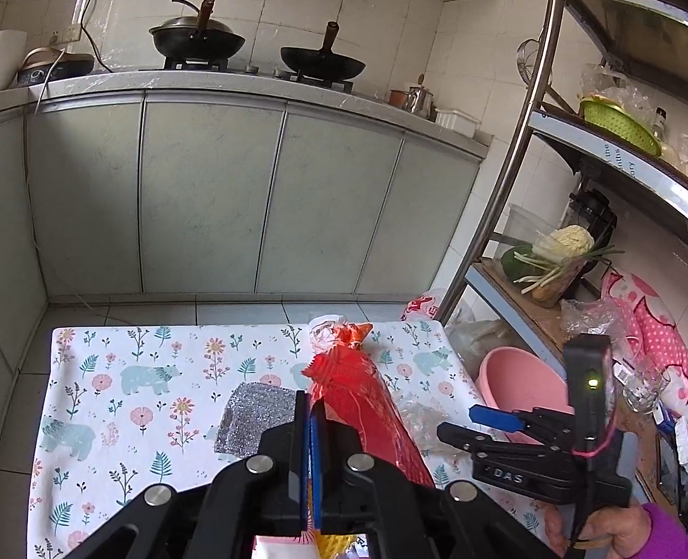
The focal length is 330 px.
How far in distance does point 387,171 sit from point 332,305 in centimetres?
57.0

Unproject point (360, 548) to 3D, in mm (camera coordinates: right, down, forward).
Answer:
(17, 183, 170)

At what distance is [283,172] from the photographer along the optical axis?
0.937 meters

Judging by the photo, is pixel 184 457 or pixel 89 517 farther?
pixel 184 457

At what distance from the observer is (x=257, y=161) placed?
886 mm

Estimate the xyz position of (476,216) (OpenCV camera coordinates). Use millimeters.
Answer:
(527, -258, 1214)

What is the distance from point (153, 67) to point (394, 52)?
110.2cm

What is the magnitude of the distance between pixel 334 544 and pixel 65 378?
0.978 feet

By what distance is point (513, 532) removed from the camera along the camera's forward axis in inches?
1.89

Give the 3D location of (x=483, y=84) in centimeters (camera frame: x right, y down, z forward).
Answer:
(60.4, -83.6, 111.3)

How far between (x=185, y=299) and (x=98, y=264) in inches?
13.37

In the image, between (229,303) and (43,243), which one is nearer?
(43,243)

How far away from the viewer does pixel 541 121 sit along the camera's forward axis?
1.748 ft

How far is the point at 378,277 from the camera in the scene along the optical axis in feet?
4.318

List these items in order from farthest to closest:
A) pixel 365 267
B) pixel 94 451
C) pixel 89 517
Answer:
pixel 365 267
pixel 94 451
pixel 89 517

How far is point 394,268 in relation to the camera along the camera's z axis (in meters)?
1.317

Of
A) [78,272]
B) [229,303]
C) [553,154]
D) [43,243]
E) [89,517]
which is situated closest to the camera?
[89,517]

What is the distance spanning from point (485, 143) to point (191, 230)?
111.5 centimetres

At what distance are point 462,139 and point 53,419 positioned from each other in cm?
129.8

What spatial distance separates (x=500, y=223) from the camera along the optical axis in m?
0.727

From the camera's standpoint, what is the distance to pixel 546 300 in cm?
62.5

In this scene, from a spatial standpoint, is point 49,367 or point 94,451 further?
point 49,367

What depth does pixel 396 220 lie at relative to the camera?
1.186 meters
